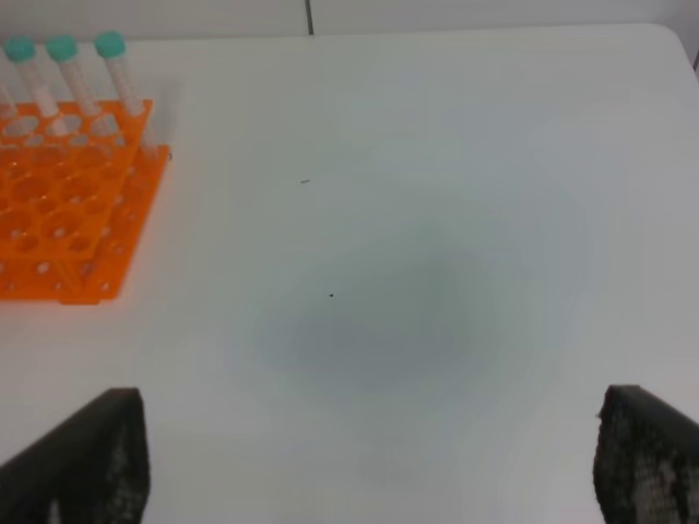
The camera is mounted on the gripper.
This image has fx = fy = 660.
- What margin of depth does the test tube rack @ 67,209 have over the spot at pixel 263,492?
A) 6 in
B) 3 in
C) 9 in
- B
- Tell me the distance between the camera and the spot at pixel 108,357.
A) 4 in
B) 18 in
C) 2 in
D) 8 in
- B
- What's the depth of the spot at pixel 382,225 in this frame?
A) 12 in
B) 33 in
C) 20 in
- C
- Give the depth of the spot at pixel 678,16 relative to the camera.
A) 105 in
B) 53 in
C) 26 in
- C
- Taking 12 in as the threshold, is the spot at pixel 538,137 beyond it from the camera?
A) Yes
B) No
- A
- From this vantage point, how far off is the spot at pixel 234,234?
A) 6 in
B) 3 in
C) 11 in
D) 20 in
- D
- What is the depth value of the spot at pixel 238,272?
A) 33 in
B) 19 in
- B
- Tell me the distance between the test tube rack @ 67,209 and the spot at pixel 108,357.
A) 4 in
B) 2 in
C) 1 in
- A
